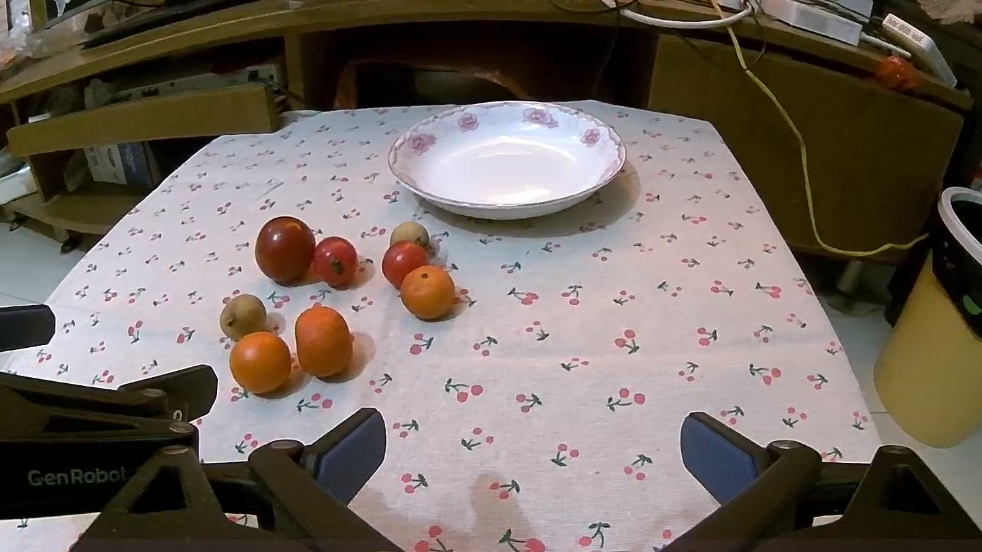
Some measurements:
**Question:** Report the depth value at the small red tomato at (333, 258). I need it in metres. Roughly is fine. Leave out the unit.
**Answer:** 0.28

**Question:** the orange at (428, 292) how wide
I need it in metres. Roughly is fine. Leave out the unit.
**Answer:** 0.03

**Question:** Determine the distance from the small red tomato at (333, 258) to the white flowered plate at (503, 160). I need it in metres. Roughly is fine. Leave out the unit.
**Answer:** 0.18

